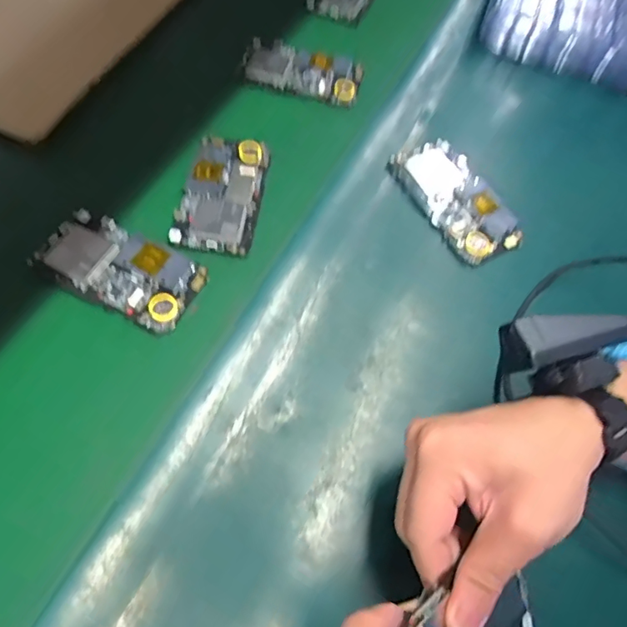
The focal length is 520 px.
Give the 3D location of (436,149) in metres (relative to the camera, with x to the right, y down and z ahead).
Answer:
(0.113, -0.151, 0.484)

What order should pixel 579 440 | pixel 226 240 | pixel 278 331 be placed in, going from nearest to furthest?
pixel 579 440, pixel 278 331, pixel 226 240

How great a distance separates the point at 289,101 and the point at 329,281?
8.75 inches

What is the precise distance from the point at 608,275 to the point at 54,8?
2.075 feet

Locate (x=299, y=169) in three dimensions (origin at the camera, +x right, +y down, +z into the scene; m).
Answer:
(-0.014, -0.142, 0.518)

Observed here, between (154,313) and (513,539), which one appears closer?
(513,539)

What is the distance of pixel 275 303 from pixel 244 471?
12.3 cm

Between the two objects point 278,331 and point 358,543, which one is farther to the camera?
point 278,331

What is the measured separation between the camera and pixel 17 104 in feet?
1.946

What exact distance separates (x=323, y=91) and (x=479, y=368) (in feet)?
1.066

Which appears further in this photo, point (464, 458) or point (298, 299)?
point (298, 299)

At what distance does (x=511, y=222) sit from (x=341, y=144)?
176mm

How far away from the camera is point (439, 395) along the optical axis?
0.377m

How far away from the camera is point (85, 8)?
0.601 meters

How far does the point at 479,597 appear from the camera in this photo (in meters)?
0.253

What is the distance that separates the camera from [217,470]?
0.337m

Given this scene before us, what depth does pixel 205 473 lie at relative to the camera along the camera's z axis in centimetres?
33.4

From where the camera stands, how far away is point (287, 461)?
0.349 meters

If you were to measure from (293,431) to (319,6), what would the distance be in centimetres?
49.1

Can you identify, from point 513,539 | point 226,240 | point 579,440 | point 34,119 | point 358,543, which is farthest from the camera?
point 34,119

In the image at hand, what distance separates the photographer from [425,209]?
1.506ft

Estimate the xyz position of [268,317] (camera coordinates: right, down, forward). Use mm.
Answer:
(-33, 3, 388)

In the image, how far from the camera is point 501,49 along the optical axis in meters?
0.575
